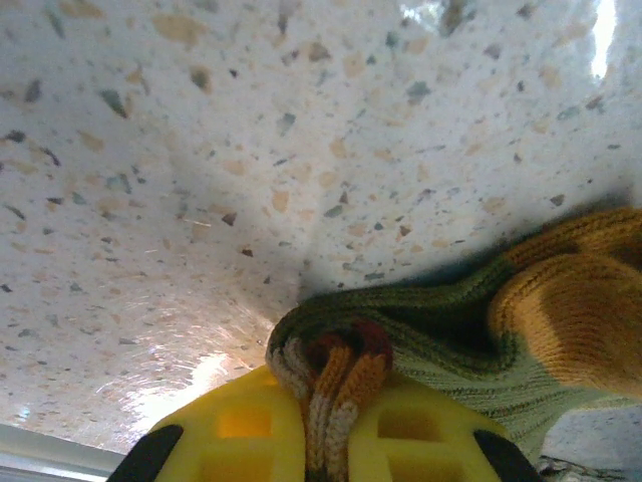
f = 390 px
**Question:** Work out how far the spot at pixel (251, 84) is from the camera's viewpoint. Tell me briefly.
**Answer:** Approximately 1.8 inches.

**Question:** Work out how far the spot at pixel (19, 416) is from the camera's viewpoint. Tell me briefly.
**Answer:** Approximately 4.3 inches.

**Question:** Work out how far the spot at pixel (359, 173) is from the camera's viewpoint. Tell me briefly.
**Answer:** Approximately 2.3 inches.

**Question:** Work out how far the spot at pixel (568, 351) is from the camera's viewpoint. Tell me briefly.
**Answer:** Approximately 3.2 inches.

**Question:** Work out how far the spot at pixel (616, 362) is from the camera's viewpoint. Tell me briefly.
**Answer:** Approximately 2.9 inches.

**Question:** Work out how far the spot at pixel (453, 249) is from the camera's viewpoint. Tell me briefly.
**Answer:** Approximately 2.9 inches.

